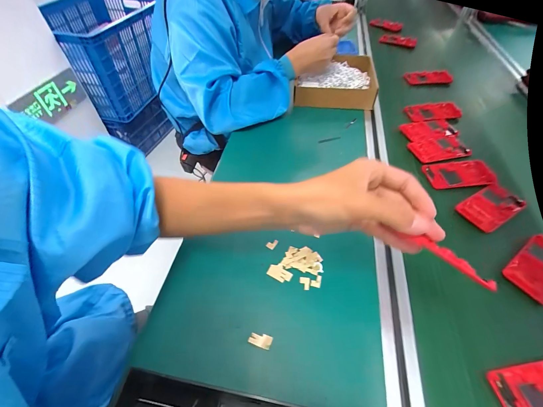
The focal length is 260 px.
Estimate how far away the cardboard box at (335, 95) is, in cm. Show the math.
Edge pixels: (295, 86), (378, 91)
Actual size ≈ 22.2 cm
Size in the image = sqrt((378 - 295)^2 + (91 - 86)^2) = 83 px
Distance = focal length * actual size / size in the image = 260 * 22.2 / 83 = 69.5 cm
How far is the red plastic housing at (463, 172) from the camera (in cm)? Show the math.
Edge pixels: (426, 178), (493, 171)
Actual size ≈ 13.0 cm
Size in the image = sqrt((493 - 426)^2 + (178 - 171)^2) = 67 px
Distance = focal length * actual size / size in the image = 260 * 13.0 / 67 = 50.4 cm
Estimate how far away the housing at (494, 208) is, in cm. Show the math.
Edge pixels: (455, 209), (525, 202)
Actual size ≈ 12.4 cm
Size in the image = sqrt((525 - 455)^2 + (209 - 202)^2) = 70 px
Distance = focal length * actual size / size in the image = 260 * 12.4 / 70 = 46.1 cm
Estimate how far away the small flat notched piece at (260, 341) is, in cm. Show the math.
Edge pixels: (249, 336), (271, 344)
Actual size ≈ 3.0 cm
Size in the image = sqrt((271 - 249)^2 + (344 - 336)^2) = 23 px
Distance = focal length * actual size / size in the image = 260 * 3.0 / 23 = 33.9 cm
